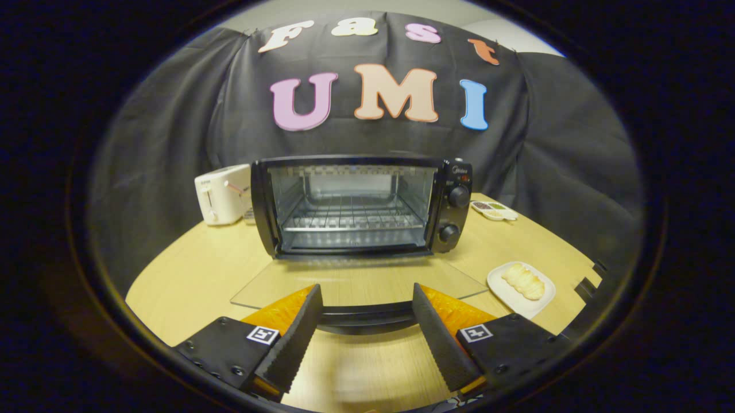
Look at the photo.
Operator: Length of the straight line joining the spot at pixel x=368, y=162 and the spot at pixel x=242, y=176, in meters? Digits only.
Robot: 0.374
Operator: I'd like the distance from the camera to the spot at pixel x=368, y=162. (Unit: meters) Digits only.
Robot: 0.223
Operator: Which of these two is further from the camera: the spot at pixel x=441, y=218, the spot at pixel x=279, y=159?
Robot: spot at pixel x=441, y=218
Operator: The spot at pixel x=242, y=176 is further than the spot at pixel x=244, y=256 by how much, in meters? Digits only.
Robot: 0.106
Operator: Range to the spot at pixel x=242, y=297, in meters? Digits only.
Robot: 0.195
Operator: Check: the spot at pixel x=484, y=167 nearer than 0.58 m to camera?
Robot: no
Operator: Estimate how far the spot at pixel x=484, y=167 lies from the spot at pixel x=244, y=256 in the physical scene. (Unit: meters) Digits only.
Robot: 1.015
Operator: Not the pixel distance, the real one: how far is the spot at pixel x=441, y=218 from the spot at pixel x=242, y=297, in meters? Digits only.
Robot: 0.333
